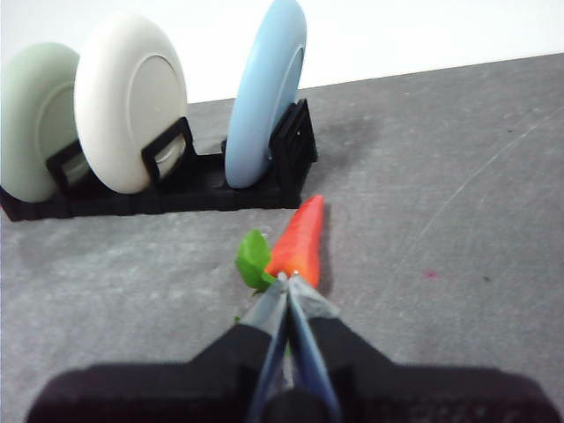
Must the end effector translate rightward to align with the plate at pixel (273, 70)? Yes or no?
no
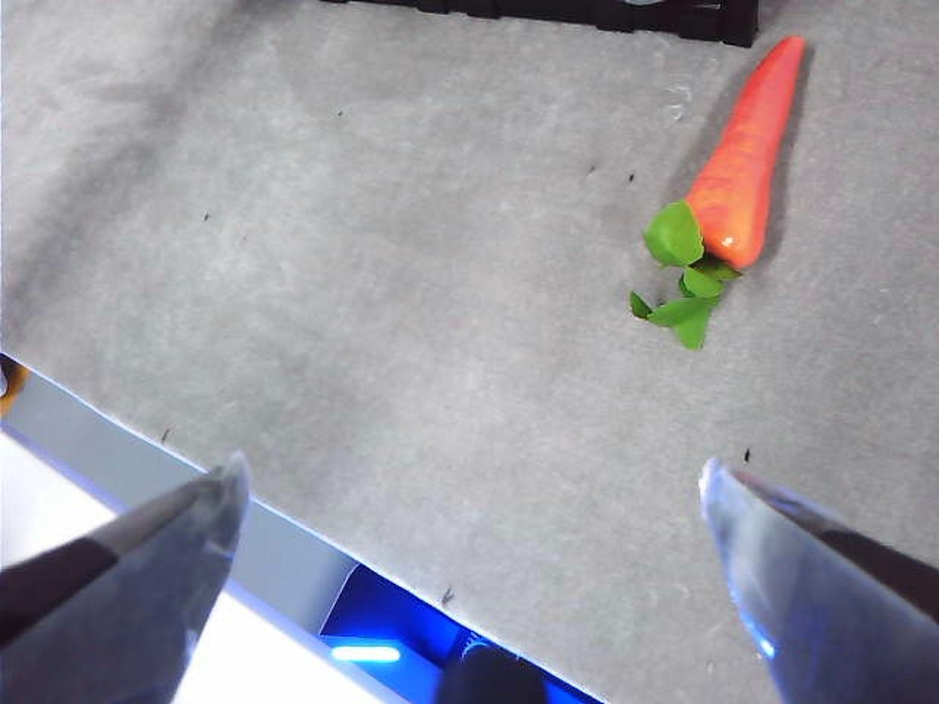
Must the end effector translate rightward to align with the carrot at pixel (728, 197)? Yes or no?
yes
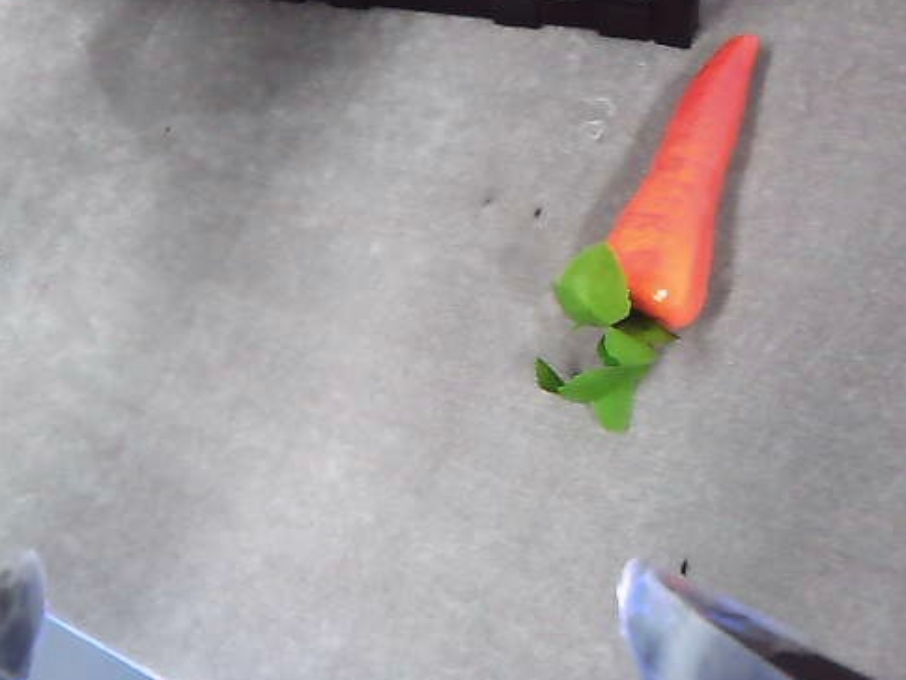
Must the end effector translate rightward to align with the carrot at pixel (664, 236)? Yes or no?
yes
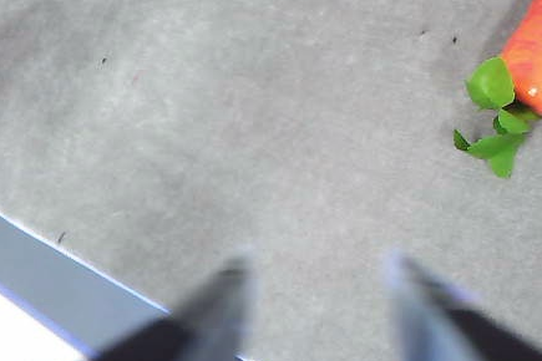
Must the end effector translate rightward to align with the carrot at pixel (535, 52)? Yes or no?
yes
